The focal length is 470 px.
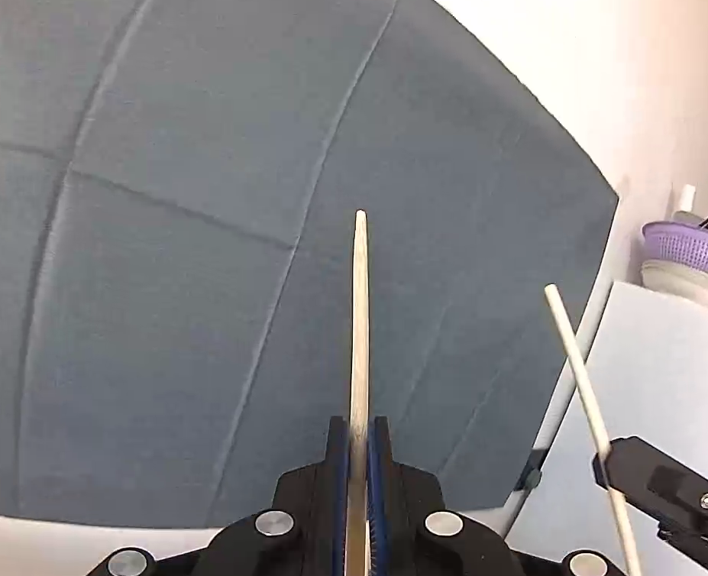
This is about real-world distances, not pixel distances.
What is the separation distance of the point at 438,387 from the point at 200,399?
0.30 meters

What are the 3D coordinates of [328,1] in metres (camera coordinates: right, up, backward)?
(-0.023, 0.258, -0.367)

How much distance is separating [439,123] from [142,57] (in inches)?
11.98

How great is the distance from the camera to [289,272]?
413mm

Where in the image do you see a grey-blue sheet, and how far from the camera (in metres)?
(127, 199), 0.316 metres

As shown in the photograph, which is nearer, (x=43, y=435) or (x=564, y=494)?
(x=43, y=435)

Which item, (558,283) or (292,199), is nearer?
(292,199)

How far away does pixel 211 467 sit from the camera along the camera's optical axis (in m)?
0.41

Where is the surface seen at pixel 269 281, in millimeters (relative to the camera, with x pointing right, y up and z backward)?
(-73, 6, -404)

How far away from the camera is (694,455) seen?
0.61m

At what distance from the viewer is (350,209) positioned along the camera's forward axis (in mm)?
436

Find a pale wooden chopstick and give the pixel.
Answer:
[360,314]

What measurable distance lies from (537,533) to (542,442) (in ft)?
0.61

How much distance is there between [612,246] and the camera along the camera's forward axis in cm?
79.1

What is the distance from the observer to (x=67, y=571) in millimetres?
331

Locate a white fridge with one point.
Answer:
(699, 413)

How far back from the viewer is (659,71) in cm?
79.4

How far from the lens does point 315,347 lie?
1.467 ft

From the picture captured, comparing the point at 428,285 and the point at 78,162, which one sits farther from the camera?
the point at 428,285

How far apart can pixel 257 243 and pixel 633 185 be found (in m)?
0.77
